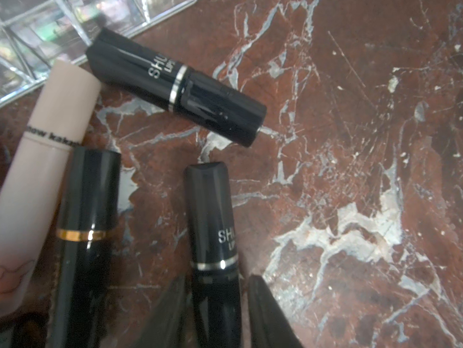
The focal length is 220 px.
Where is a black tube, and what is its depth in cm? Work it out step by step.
Pixel: (124, 64)
Edge pixels: (88, 48), (260, 127)
Apparent span = sqrt((260 - 88)^2 + (127 - 48)^2) = 189 px
Real span: about 7.6 cm
Distance from the camera = focal length * real span / apparent span = 220 * 7.6 / 189 = 8.8 cm
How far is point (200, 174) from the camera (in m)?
0.09
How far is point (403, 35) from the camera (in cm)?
12.7
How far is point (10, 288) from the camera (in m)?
0.08
